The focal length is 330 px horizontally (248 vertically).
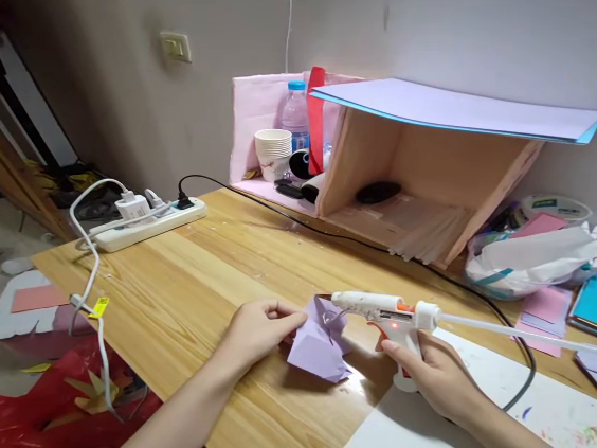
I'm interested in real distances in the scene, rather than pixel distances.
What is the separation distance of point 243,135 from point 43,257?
41.7 centimetres

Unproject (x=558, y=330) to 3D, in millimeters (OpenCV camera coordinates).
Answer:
(303, 166, 387)

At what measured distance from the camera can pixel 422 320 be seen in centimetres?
28.4

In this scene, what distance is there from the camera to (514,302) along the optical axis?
1.418 feet

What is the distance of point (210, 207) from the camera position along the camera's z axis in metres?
0.62

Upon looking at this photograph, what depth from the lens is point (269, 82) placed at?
592 millimetres

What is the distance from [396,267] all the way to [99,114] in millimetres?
1563

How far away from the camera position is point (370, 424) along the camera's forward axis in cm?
28.4

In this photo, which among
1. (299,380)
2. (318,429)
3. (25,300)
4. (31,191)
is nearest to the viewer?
(318,429)

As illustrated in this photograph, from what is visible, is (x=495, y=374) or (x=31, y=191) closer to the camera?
(x=495, y=374)

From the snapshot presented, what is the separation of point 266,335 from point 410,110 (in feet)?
1.15

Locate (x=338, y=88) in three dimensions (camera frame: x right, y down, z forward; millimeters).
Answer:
(51, -227, 448)

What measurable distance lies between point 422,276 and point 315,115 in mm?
410

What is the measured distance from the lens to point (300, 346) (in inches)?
11.84

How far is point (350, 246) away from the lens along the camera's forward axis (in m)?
0.52

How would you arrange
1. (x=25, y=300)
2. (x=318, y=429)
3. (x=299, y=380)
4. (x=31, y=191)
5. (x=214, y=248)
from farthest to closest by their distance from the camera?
1. (x=31, y=191)
2. (x=25, y=300)
3. (x=214, y=248)
4. (x=299, y=380)
5. (x=318, y=429)

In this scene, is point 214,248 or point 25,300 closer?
point 214,248

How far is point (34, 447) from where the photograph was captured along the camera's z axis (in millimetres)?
562

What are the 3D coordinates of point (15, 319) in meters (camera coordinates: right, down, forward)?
(-0.763, 0.342, 0.855)

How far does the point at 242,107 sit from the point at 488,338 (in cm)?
56.8

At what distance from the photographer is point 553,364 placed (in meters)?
0.35

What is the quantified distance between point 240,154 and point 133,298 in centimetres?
39.7
